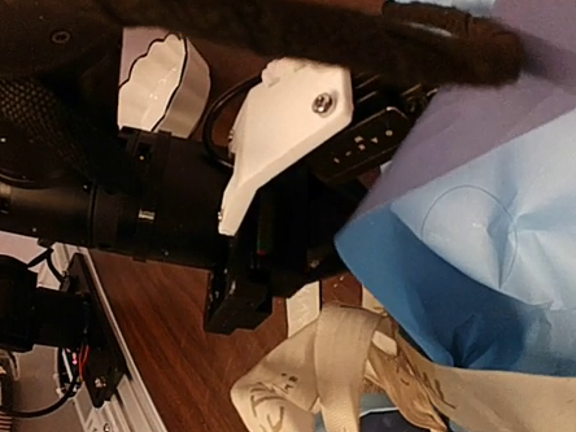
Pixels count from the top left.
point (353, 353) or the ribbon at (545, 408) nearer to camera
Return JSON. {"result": "ribbon at (545, 408)"}
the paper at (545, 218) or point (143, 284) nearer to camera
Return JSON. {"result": "paper at (545, 218)"}
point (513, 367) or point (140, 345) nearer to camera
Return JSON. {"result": "point (513, 367)"}
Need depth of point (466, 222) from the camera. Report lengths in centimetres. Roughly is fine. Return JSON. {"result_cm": 13}
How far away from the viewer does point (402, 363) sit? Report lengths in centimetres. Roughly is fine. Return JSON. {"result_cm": 15}
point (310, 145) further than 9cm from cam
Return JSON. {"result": true}
